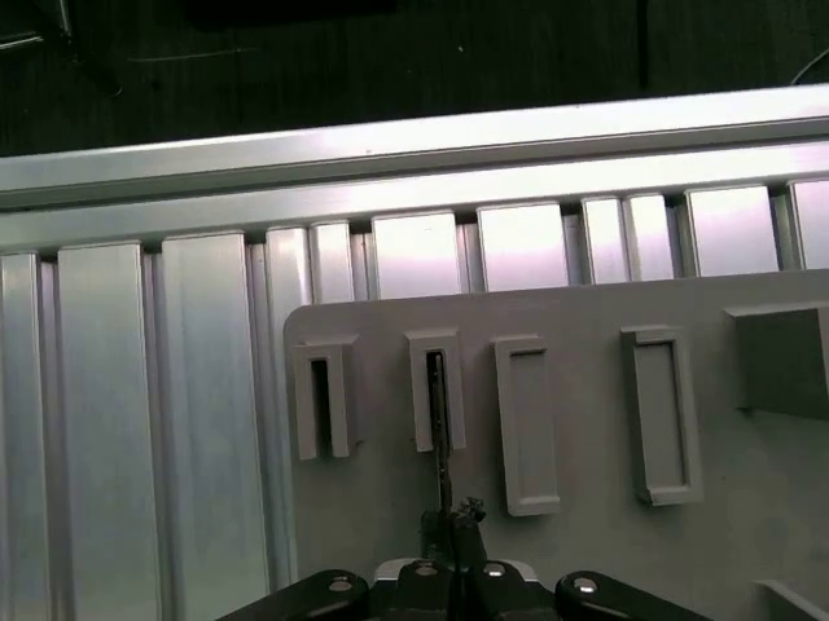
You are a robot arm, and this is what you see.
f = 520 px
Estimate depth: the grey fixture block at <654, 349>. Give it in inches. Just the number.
6.7
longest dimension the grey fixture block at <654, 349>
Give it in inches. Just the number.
2.3
